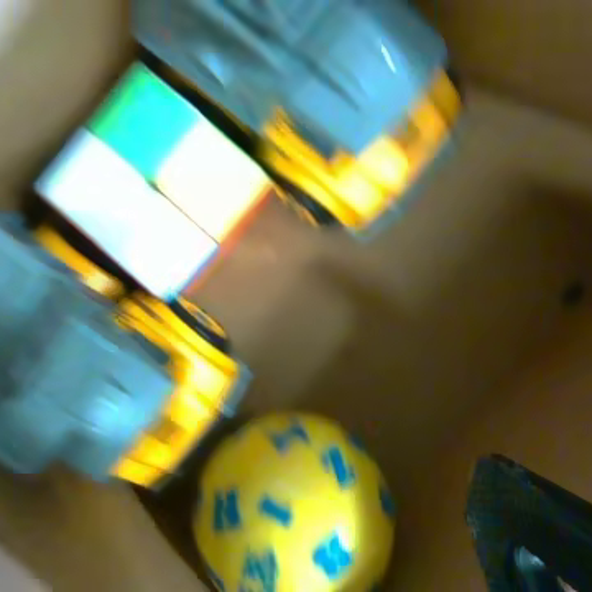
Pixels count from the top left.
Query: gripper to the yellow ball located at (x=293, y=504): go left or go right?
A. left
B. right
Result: B.
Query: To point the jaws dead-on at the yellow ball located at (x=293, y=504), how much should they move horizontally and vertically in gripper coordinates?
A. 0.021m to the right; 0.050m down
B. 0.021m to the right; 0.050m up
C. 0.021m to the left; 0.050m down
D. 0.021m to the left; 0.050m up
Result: A.
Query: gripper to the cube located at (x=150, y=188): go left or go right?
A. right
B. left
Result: B.
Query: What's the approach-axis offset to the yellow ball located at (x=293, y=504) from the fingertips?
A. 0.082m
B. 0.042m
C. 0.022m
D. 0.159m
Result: B.
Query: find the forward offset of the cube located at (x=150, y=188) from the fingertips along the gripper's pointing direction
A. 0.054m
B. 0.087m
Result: B.
